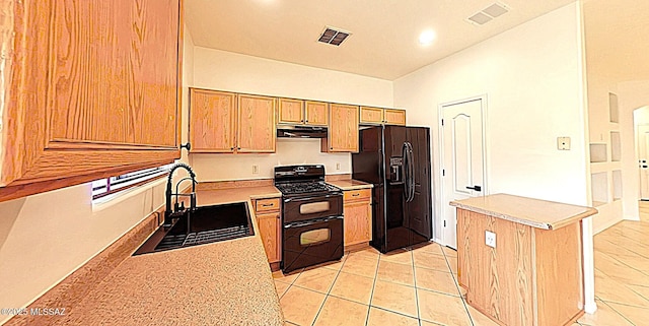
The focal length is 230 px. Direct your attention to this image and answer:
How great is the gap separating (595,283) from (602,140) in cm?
328

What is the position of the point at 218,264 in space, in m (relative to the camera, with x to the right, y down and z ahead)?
(-0.43, 0.41, 0.95)

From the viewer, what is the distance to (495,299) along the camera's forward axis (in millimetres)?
1910

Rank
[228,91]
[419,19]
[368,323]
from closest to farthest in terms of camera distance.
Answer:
1. [368,323]
2. [419,19]
3. [228,91]

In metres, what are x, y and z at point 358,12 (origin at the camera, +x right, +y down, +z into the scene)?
(0.34, -1.49, 2.31)

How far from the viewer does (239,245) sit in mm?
1146

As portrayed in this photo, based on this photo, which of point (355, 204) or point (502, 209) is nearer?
point (502, 209)

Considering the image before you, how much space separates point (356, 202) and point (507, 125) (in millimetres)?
1998

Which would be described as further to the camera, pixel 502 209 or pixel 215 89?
pixel 215 89

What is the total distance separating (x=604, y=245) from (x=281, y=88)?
5.20 m

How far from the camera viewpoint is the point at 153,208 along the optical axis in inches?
63.2

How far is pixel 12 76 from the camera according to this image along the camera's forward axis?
23 centimetres

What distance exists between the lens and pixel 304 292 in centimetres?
235

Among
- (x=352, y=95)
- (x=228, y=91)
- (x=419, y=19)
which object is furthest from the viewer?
(x=352, y=95)

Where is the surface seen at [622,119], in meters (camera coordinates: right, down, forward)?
(5.96, -0.87, 4.69)

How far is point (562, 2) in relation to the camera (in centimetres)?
213

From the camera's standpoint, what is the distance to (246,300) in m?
0.71

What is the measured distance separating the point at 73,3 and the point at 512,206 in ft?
8.87

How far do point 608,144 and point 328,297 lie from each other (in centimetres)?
585

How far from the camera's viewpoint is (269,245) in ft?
8.80

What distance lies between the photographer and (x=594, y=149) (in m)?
4.08

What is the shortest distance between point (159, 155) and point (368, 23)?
253 centimetres
